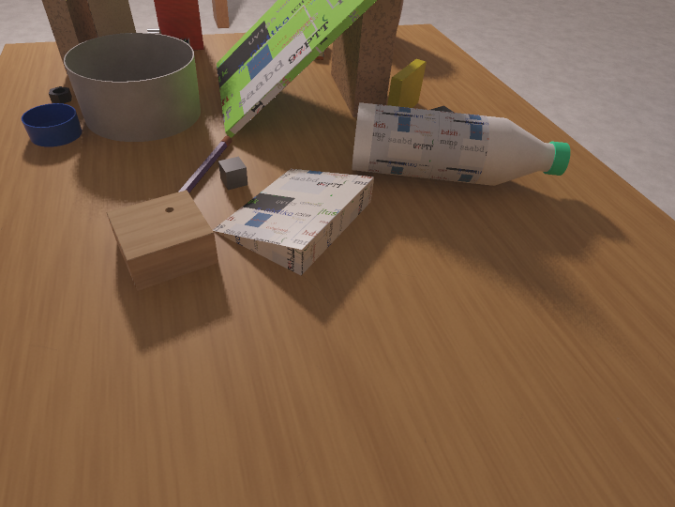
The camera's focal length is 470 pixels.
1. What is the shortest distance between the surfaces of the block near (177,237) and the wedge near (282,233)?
9 mm
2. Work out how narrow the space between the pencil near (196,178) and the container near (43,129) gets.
135 mm
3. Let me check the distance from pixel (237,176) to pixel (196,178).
37 mm
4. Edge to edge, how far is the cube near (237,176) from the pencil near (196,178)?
14 mm
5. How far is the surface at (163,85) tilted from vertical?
1 deg
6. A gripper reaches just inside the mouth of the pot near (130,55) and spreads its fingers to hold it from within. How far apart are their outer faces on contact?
118 mm
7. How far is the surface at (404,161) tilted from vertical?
2 deg
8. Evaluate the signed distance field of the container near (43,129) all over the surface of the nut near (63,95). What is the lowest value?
40 mm
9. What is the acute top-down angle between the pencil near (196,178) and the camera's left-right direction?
76 deg
